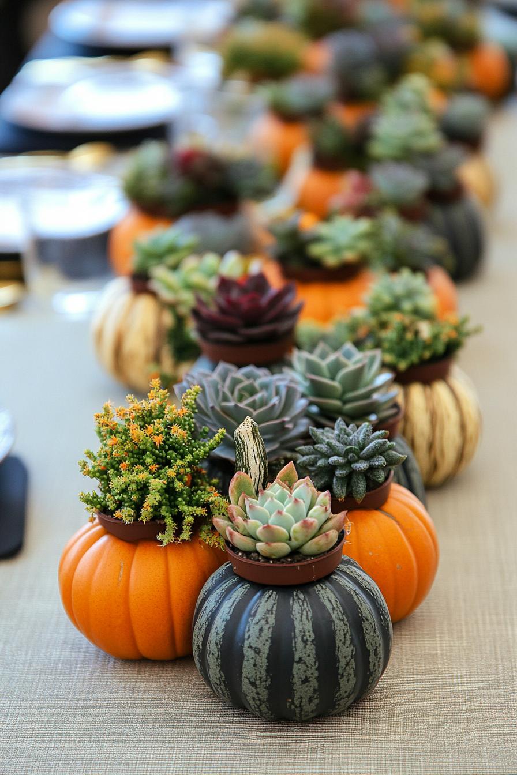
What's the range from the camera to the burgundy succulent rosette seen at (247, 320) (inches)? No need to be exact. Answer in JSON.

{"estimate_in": 37}

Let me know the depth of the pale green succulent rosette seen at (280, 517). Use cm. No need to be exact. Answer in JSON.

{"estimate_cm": 73}

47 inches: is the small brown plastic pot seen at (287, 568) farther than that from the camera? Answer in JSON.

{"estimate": false}

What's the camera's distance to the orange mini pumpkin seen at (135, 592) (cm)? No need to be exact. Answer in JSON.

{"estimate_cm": 79}

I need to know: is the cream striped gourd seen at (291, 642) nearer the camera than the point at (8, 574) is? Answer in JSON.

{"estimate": true}

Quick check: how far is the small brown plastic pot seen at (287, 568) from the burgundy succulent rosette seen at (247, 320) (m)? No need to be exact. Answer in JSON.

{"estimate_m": 0.24}

